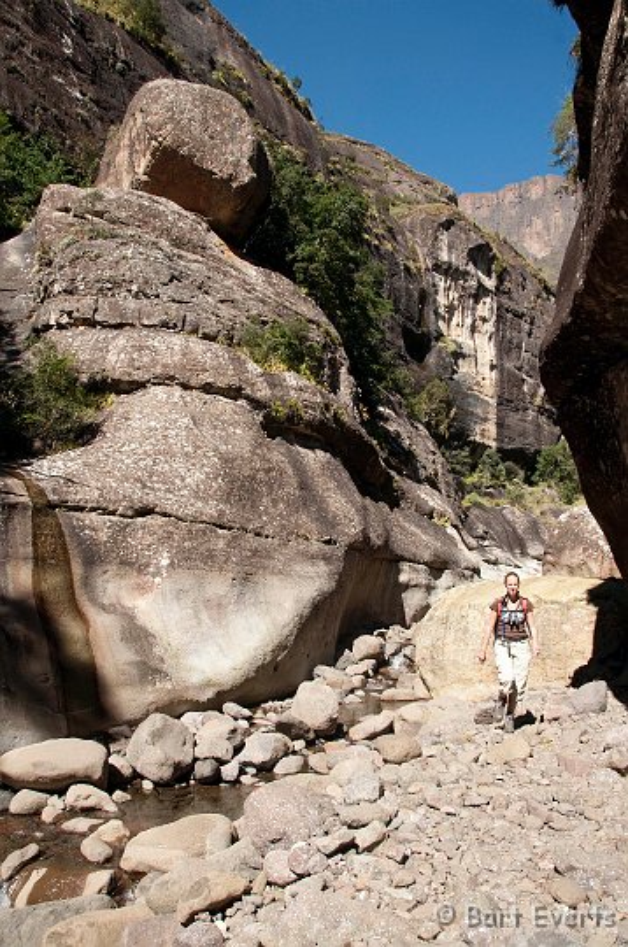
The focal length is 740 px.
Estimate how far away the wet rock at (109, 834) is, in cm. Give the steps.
Opposite edges: (100, 825), (124, 844)
Physical span ≈ 25.5 cm
Apparent span = sqrt((124 - 100)^2 + (844 - 825)^2) = 31 px
Distance = focal length * physical span / apparent span = 740 * 25.5 / 31 = 608.7 cm
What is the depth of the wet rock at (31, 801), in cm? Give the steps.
Opposite edges: (9, 802), (47, 803)
Physical span ≈ 33.6 cm
Apparent span = sqrt((47 - 9)^2 + (803 - 802)^2) = 38 px
Distance = focal length * physical span / apparent span = 740 * 33.6 / 38 = 654.3 cm
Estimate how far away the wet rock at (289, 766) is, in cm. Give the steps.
Opposite edges: (273, 771), (306, 766)
Physical span ≈ 35.3 cm
Apparent span = sqrt((306 - 273)^2 + (771 - 766)^2) = 33 px
Distance = focal length * physical span / apparent span = 740 * 35.3 / 33 = 791.6 cm
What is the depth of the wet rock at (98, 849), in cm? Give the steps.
Opposite edges: (82, 840), (109, 860)
Physical span ≈ 26.8 cm
Apparent span = sqrt((109 - 82)^2 + (860 - 840)^2) = 34 px
Distance = focal length * physical span / apparent span = 740 * 26.8 / 34 = 583.3 cm
